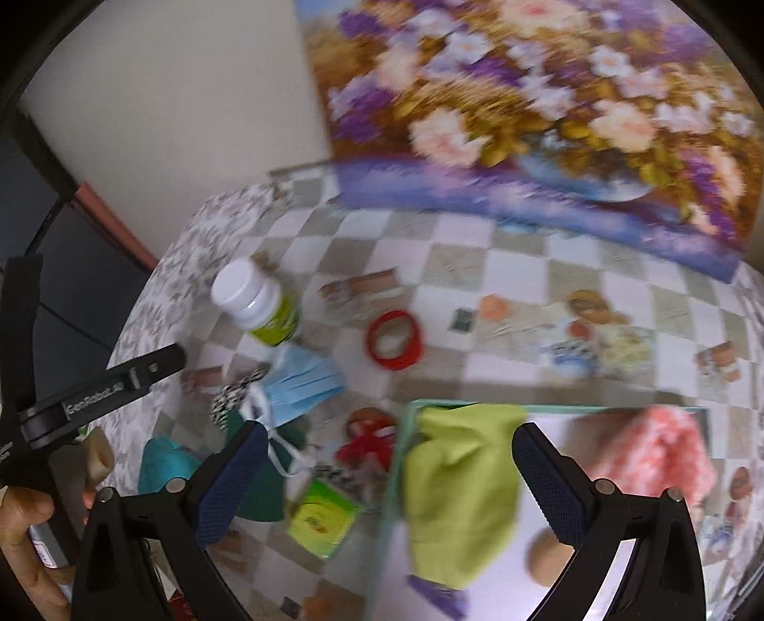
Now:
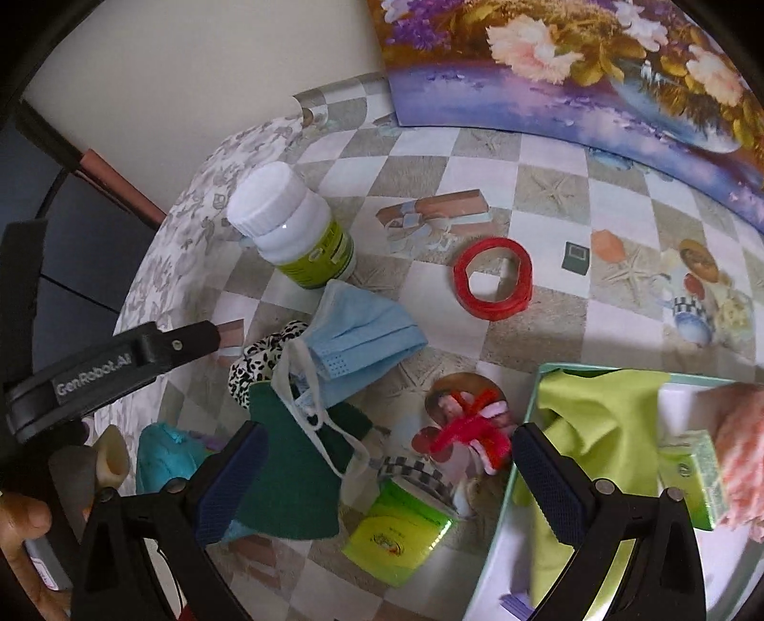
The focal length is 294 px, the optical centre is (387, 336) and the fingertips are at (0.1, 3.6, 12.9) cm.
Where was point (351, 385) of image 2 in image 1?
[290, 414]
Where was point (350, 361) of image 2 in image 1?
[289, 398]
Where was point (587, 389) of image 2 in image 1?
[455, 418]
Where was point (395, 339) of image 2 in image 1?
[321, 384]
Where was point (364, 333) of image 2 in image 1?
[300, 379]
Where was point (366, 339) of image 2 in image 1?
[301, 383]
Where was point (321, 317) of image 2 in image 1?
[275, 367]
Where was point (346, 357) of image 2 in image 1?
[286, 395]
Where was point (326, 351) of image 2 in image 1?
[274, 391]
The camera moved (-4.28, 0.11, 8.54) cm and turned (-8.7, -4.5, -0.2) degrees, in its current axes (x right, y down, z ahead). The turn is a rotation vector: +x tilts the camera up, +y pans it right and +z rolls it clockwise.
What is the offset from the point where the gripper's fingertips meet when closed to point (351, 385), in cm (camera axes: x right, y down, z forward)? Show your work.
Same point in image 1: (290, 414)
Lens distortion: too large to triangulate
Estimated depth ≈ 15.7 cm
Right of the camera = (x − centre x) × depth ÷ focal length = (351 − 387) × 15.7 ÷ 294 = -1.9 cm
Down from the camera = (y − centre y) × depth ÷ focal length = (385 − 336) × 15.7 ÷ 294 = 2.6 cm
From the fingertips = (right, down, depth) − fingertips = (-1.9, 2.6, 15.7) − (0.1, 3.6, 12.9) = (-2.0, -1.0, 2.8) cm
Would closing now pinch that exact spot? no
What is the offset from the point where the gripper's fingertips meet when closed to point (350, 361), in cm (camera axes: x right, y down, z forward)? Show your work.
Same point in image 1: (289, 398)
Lens distortion: too large to triangulate
Estimated depth ≈ 15.1 cm
Right of the camera = (x − centre x) × depth ÷ focal length = (350 − 387) × 15.1 ÷ 294 = -1.9 cm
Down from the camera = (y − centre y) × depth ÷ focal length = (361 − 336) × 15.1 ÷ 294 = 1.3 cm
From the fingertips = (right, down, depth) − fingertips = (-1.9, 1.3, 15.1) − (0.1, 3.6, 12.9) = (-2.0, -2.3, 2.2) cm
Would closing now pinch that exact spot? no
